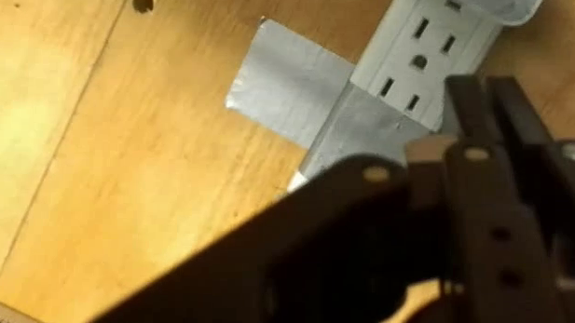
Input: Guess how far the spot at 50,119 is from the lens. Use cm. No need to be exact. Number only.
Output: 36
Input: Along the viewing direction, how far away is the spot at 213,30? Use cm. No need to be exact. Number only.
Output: 32
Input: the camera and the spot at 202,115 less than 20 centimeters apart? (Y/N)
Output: N
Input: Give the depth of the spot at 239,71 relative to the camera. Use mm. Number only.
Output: 324
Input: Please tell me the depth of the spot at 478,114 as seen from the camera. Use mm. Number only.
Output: 140
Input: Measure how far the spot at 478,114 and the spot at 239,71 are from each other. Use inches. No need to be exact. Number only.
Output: 8
